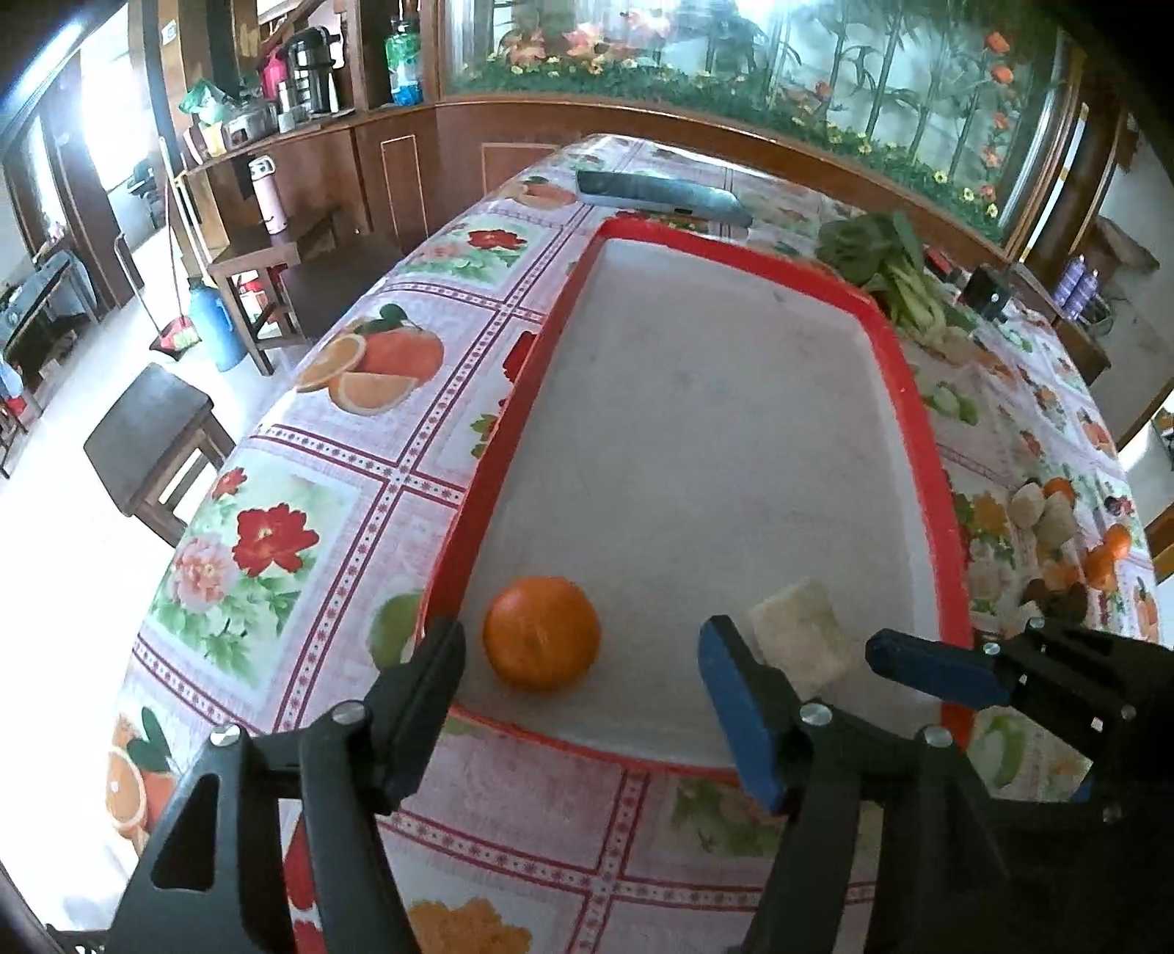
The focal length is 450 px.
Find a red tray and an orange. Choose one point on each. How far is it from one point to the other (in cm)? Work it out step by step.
Red tray: at (734, 254), depth ≈ 25.9 cm
Orange: at (541, 633), depth ≈ 12.2 cm
Difference in the image plane ≈ 23.6 cm
Depth difference = 25.9 - 12.2 = 13.7 cm
Total distance = √(difference in the image plane² + depth difference²) = √(23.6² + 13.7²) = 27.3 cm
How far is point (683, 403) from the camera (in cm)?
21.0
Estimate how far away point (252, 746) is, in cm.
6.2
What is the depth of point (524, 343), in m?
0.23
